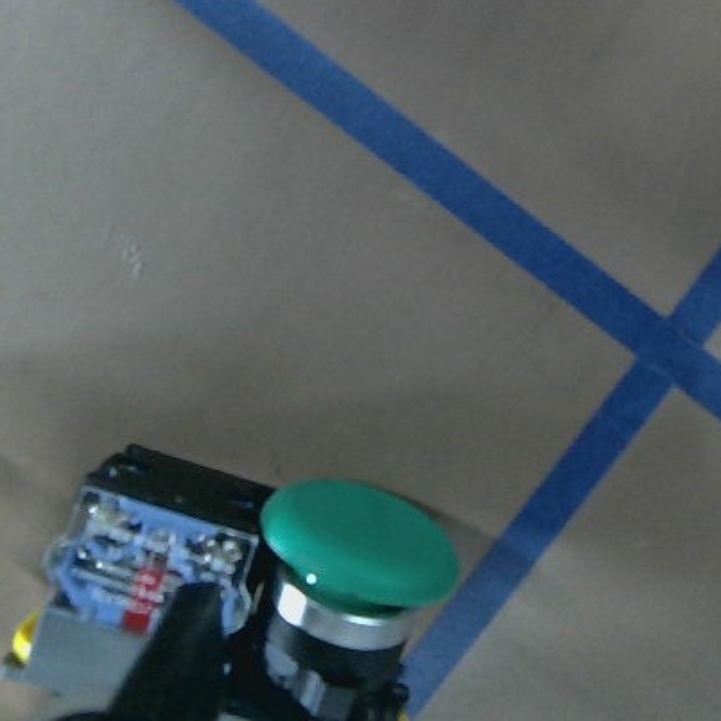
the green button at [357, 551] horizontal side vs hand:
Left
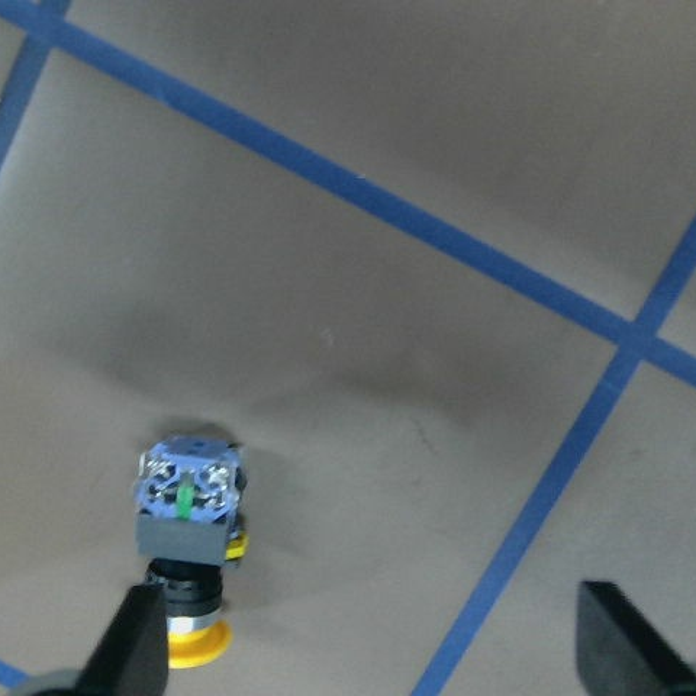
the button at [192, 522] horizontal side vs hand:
Left
